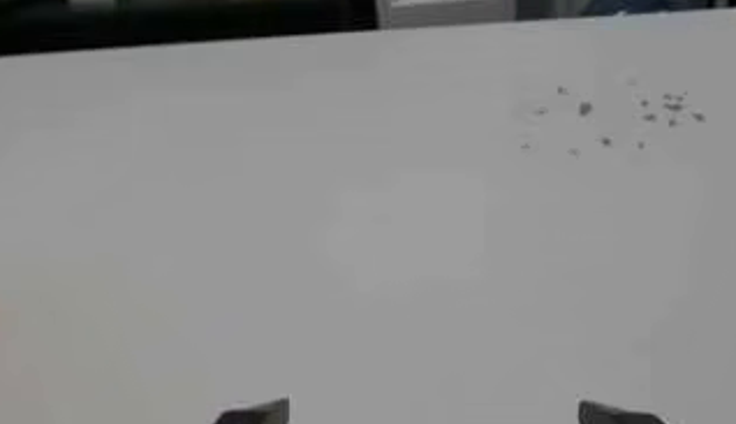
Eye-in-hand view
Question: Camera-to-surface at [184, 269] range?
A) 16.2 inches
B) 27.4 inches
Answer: A) 16.2 inches

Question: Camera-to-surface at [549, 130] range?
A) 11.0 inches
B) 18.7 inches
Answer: B) 18.7 inches

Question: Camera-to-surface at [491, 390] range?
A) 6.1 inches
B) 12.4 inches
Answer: B) 12.4 inches

